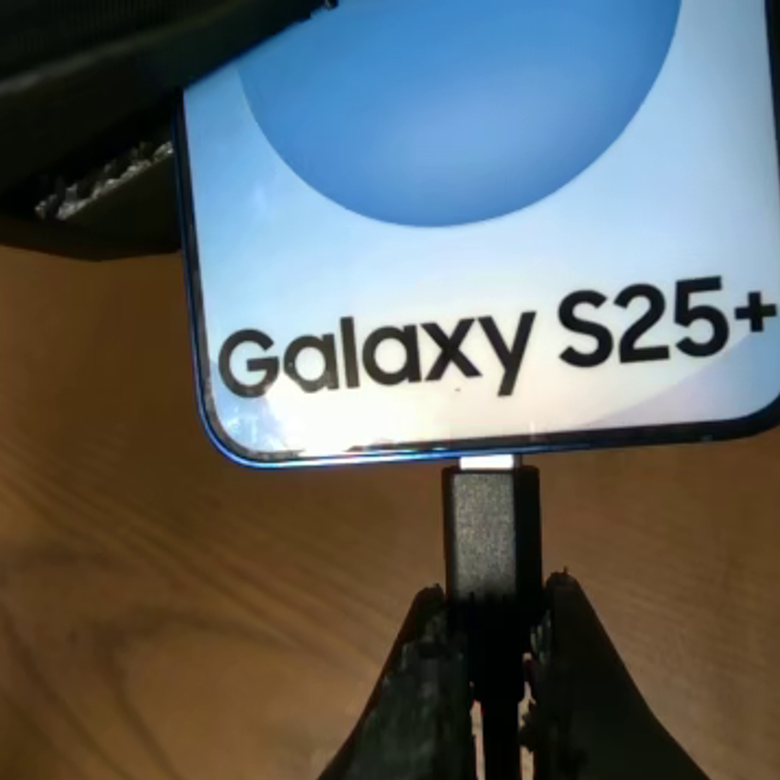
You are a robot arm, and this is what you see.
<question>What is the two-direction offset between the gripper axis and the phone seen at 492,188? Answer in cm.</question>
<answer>Right: 0.2 cm, then up: 5.8 cm</answer>
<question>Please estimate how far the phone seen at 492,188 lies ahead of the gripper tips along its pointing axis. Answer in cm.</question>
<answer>Roughly 1.1 cm</answer>
